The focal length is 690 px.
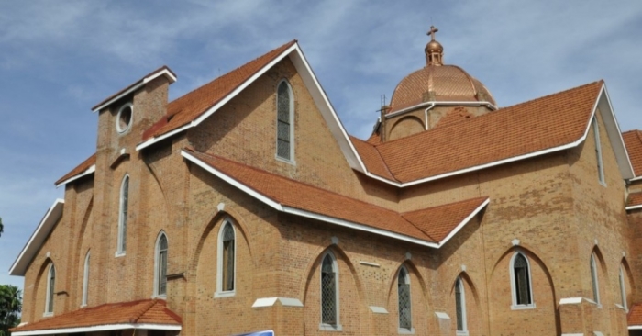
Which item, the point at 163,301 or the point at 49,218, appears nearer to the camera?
the point at 163,301

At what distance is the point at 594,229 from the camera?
2406 centimetres

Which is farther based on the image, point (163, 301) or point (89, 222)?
point (89, 222)

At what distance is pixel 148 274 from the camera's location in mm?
20453

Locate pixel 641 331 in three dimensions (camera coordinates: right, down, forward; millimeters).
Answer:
(11845, 6049, 25500)

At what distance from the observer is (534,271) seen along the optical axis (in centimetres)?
2344

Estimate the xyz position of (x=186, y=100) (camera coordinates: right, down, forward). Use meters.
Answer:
(-4.76, -2.39, 24.44)

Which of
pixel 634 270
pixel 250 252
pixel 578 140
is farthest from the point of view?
pixel 634 270

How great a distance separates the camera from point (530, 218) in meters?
23.6

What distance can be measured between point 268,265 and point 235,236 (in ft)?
5.59

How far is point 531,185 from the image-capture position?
78.2ft

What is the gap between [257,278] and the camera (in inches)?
691

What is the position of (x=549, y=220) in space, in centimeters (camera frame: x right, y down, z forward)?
(767, 177, 2312)

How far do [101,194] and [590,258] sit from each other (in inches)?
647

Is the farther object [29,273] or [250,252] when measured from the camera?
[29,273]

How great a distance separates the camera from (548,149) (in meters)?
23.2

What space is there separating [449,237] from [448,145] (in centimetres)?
622

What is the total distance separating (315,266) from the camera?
61.3 ft

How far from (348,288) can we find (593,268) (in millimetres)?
9561

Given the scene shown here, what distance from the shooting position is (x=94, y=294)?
22.0 m

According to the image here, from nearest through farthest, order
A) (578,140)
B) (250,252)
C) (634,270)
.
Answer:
(250,252) → (578,140) → (634,270)

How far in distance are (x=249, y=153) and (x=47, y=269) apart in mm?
10454

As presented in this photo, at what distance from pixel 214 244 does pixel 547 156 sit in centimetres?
1189
